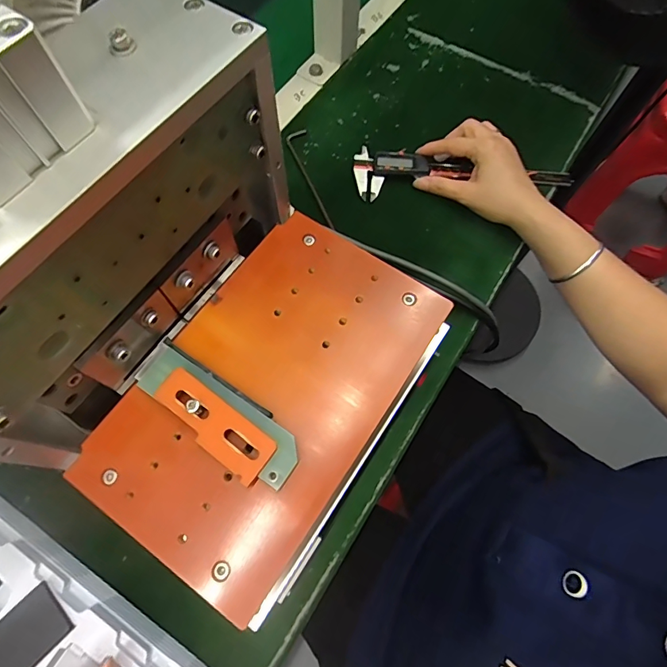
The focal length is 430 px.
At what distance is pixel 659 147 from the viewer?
3.061ft

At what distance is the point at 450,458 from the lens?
593 mm

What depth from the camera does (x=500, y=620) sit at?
0.744 feet

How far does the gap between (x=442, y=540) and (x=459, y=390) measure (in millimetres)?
234

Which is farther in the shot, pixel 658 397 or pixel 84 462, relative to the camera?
pixel 658 397

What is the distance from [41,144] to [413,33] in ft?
1.841

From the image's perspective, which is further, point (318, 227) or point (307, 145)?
point (307, 145)

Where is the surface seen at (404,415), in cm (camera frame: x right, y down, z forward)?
(6.2, 7.2, 37.8)

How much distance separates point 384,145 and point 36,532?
502mm

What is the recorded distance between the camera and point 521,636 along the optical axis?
0.212 m

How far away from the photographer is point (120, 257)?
20.3 centimetres

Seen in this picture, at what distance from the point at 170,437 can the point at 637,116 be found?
730 mm

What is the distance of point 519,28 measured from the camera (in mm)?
631

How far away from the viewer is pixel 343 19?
0.483m

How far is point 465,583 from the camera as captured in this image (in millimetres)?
282

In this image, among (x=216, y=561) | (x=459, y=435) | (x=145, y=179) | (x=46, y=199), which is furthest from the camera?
(x=459, y=435)

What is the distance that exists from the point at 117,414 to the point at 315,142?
0.369m

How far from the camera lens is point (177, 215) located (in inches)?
8.81

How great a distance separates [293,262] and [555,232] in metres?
0.266

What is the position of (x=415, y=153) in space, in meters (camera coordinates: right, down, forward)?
(0.090, -0.198, 0.470)

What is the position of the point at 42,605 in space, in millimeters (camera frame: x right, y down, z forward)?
(-193, 180, 285)

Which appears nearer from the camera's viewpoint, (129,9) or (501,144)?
(129,9)

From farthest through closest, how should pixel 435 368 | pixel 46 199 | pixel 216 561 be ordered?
1. pixel 435 368
2. pixel 216 561
3. pixel 46 199
